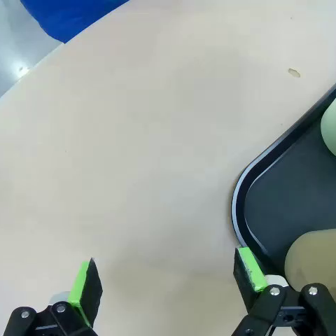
> What's the depth to the spot at (112, 122)?
About 270 millimetres.
> Checking: how far is the spot at (40, 48) from my camera right now?
About 1482 millimetres.
> Distance, the spot at (40, 48) to the spot at (170, 123)?
About 1701 millimetres.
